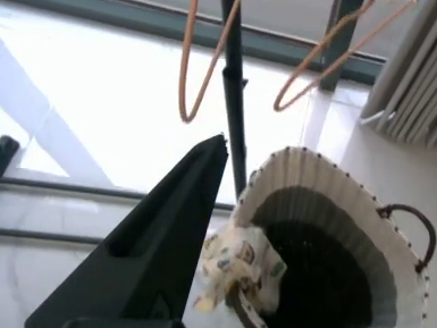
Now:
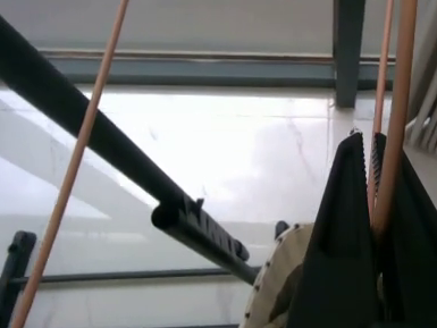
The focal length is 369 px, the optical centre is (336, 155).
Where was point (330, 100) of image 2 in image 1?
[314, 81]
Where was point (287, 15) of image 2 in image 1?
[294, 0]
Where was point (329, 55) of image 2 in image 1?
[321, 43]
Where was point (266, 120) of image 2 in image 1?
[256, 86]
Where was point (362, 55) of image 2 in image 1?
[349, 49]
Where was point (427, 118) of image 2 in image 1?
[393, 111]
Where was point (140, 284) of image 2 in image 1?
[116, 202]
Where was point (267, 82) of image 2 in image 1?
[263, 54]
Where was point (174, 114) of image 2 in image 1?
[173, 63]
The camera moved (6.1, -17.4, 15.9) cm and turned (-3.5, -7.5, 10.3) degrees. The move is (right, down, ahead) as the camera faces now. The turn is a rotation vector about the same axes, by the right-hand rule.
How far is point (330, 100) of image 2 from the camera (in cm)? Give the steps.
In image 1: (314, 81)
Lens distortion: small
Without the rotation = (314, 81) rotated by (3.5, 7.5, -10.3) degrees = (347, 58)
Parallax in y = 58 − 100 = -42 px
Pixels from centre = 58 − 155 = -97 px
Depth = (focal length × move down − pixels from centre × move ahead) / parallax = (369 × (-17.4) − (-97) × 15.9) / (-42) = (-6420.6 − (-1542.3)) / (-42) = -4878.3 / (-42) = 116.2 cm
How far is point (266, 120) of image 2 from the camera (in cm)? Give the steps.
In image 1: (256, 86)
Lens distortion: small
Without the rotation = (256, 86) rotated by (3.5, 7.5, -10.3) degrees = (292, 75)
Parallax in y = 75 − 120 = -45 px
Pixels from centre = 75 − 155 = -80 px
Depth = (focal length × move down − pixels from centre × move ahead) / parallax = (369 × (-17.4) − (-80) × 15.9) / (-45) = (-6420.6 − (-1272)) / (-45) = -5148.6 / (-45) = 114.4 cm
